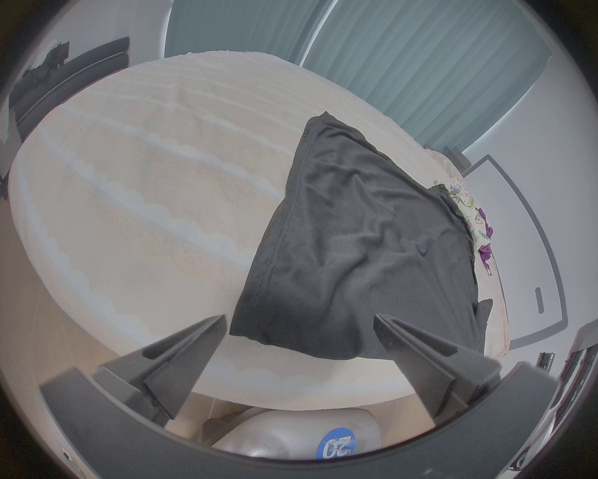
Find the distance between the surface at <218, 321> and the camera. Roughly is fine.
82 millimetres.

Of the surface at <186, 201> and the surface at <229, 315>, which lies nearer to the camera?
The surface at <229, 315>.

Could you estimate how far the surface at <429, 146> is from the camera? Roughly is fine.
1271 millimetres.

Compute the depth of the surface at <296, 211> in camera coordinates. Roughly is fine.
152 millimetres.

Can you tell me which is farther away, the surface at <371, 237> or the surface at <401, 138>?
The surface at <401, 138>.

